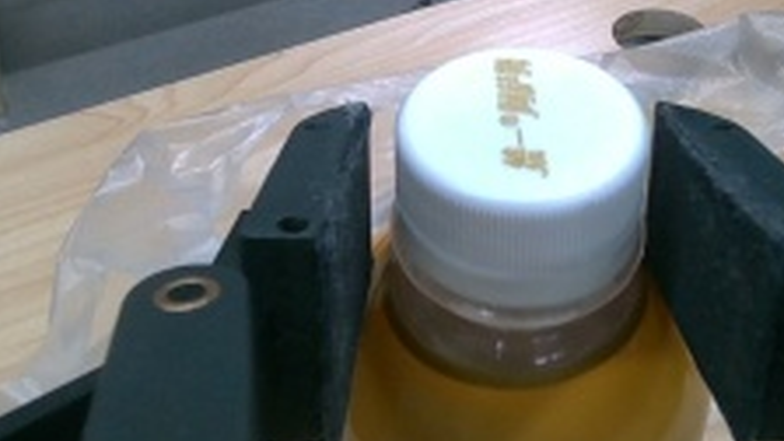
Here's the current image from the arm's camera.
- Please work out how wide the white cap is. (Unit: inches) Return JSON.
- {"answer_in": 0.9}
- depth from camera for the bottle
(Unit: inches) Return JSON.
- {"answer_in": 3.2}
